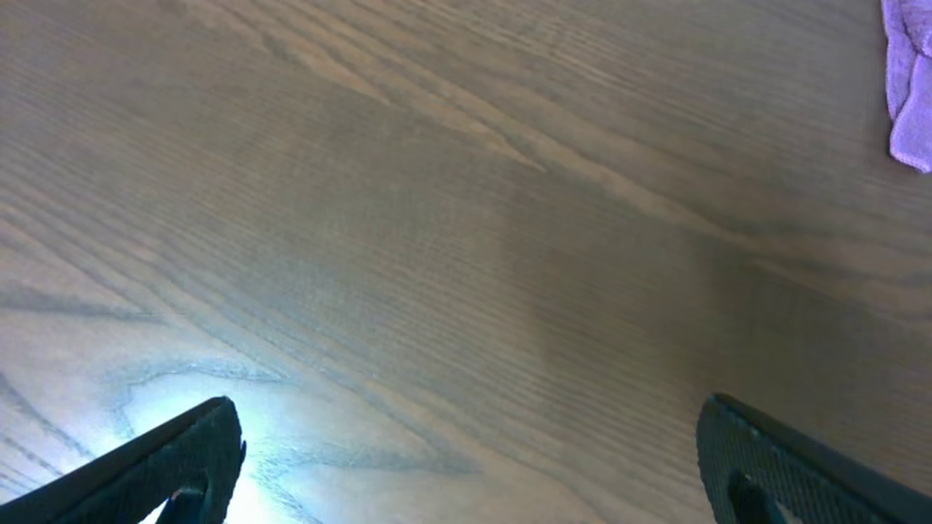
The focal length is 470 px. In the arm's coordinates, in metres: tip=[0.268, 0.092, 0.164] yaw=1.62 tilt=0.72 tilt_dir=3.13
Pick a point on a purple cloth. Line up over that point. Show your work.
Purple cloth: at (907, 95)
Going straight down, the gripper lands at: (446, 412)
Error right in the image ≈ 0.313 m
Error up in the image ≈ 0.208 m
Image right, in the arm's axes = (cos(yaw), sin(yaw)) = (cos(1.62), sin(1.62)) = (-0.049, 0.999)
Image up, in the arm's axes = (-sin(yaw), cos(yaw)) = (-0.999, -0.049)
Move = error right · image right + error up · image up = 0.313 · (-0.049, 0.999) + 0.208 · (-0.999, -0.049) = (-0.223, 0.302) m
Target = tip + move = (0.268, 0.092) + (-0.223, 0.302) = (0.045, 0.394) m
Length of the move = √((-0.223)² + 0.302²) = 0.375 m
Already lined up (within 0.02 m)? 0.375 ≥ 0.02, so no
